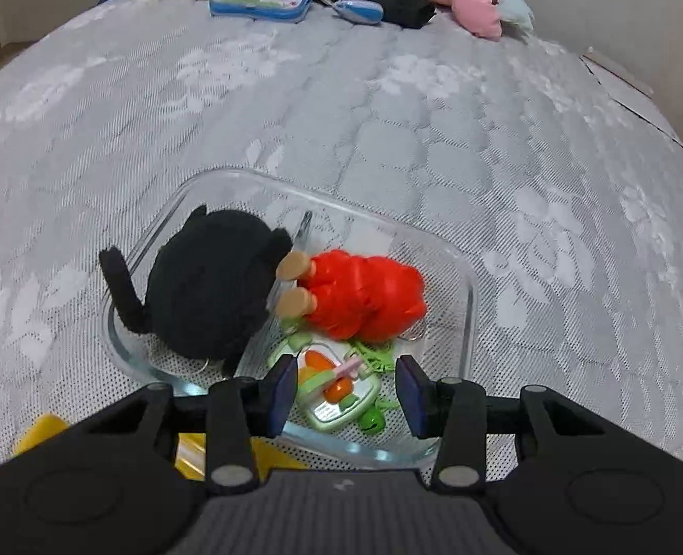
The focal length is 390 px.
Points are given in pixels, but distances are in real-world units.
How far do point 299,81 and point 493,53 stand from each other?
1.419 ft

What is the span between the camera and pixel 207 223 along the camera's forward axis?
0.646ft

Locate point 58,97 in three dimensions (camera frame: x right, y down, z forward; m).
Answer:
(-0.326, -0.206, 0.320)

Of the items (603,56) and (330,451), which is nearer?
(330,451)

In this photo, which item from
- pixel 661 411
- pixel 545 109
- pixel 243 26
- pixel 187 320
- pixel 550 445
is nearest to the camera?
pixel 550 445

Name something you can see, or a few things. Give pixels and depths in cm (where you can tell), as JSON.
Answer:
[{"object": "glass container", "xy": [463, 286]}, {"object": "quilted grey mattress", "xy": [448, 141], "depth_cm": 38.8}, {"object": "black plush", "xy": [209, 286], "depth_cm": 18.5}]

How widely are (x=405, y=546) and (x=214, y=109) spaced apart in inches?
15.18

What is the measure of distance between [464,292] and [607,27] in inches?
43.25

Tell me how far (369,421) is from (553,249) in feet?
0.816

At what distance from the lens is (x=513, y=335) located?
271 millimetres

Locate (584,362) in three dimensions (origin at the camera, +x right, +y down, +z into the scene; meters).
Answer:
(0.202, 0.071, 0.270)

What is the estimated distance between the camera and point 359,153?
346 mm

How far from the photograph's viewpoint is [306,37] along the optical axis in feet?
1.526

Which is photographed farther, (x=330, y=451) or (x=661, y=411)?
(x=661, y=411)

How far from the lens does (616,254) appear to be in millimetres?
354

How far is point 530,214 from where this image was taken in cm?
35.0

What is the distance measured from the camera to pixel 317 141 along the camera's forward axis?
0.344 meters

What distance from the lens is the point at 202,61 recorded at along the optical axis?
0.391 meters
